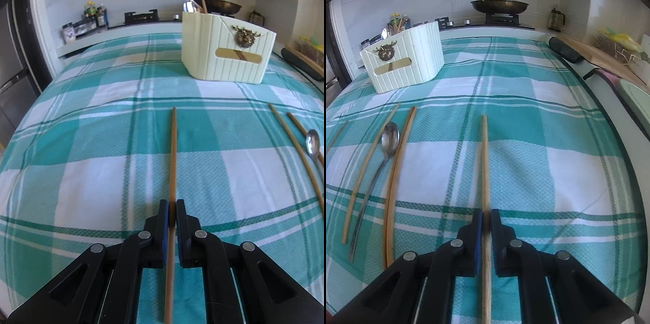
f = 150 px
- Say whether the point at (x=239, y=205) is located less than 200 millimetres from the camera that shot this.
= yes
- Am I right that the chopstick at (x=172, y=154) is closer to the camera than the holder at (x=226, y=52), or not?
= yes
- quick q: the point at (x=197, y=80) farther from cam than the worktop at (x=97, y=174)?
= yes
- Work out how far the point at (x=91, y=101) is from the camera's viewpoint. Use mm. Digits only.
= 221
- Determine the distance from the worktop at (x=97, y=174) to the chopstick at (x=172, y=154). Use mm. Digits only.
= 80
